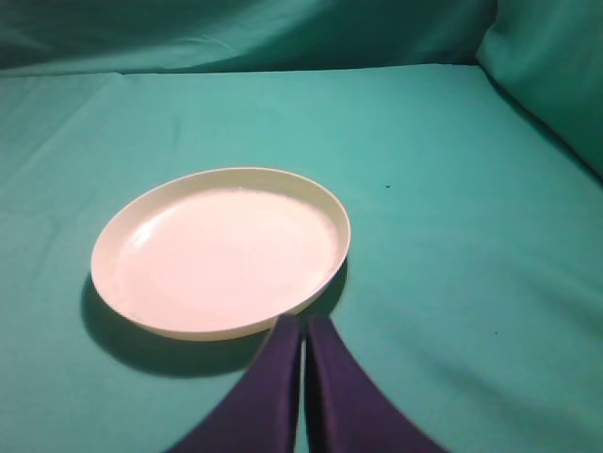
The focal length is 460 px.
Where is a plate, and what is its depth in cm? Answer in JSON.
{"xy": [221, 249], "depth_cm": 35.3}
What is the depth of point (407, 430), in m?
0.07
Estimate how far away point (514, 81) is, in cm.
53.3
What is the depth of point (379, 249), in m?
0.35
